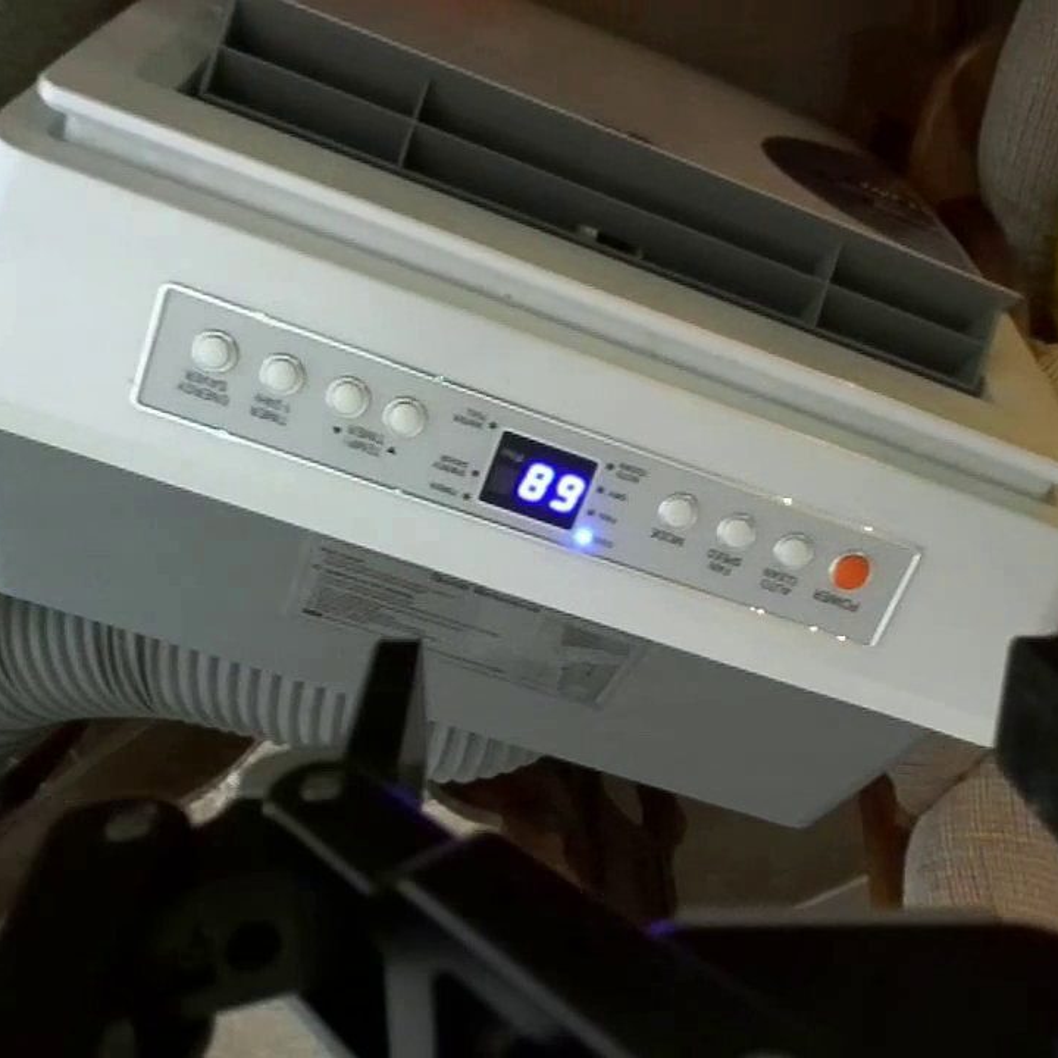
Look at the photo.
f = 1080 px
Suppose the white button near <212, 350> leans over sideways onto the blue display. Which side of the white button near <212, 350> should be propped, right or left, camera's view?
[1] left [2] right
[2]
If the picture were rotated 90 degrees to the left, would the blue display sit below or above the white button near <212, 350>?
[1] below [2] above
[2]
